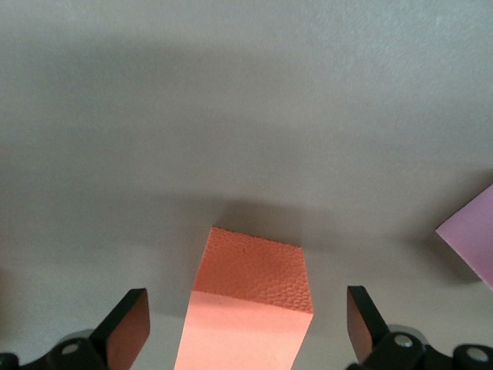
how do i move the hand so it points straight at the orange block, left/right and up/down 0.1 centimetres to the right and 0.8 centimetres down
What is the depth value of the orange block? Approximately 16.1 centimetres
